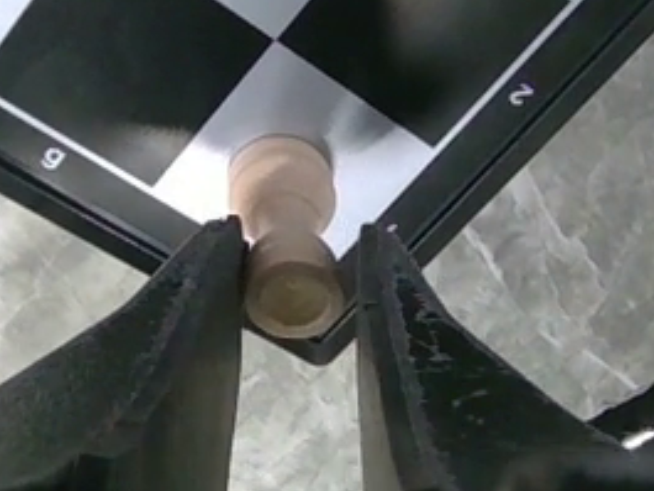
Q1. Which has more distance from the camera: point (x=600, y=178) or point (x=161, y=169)?
A1. Point (x=600, y=178)

Q2. From the camera's point of view, which is nearer: point (x=368, y=191) or point (x=109, y=410)?
A2. Point (x=109, y=410)

Q3. Is point (x=294, y=433) at a shallower depth than point (x=203, y=171)?
A3. No

Q4. If you stretched a string from point (x=586, y=319) straight to point (x=294, y=433), how long would it be?
A4. About 6.4 cm

Q5. Distance from point (x=109, y=410) to point (x=600, y=178)?
A5. About 13.1 cm

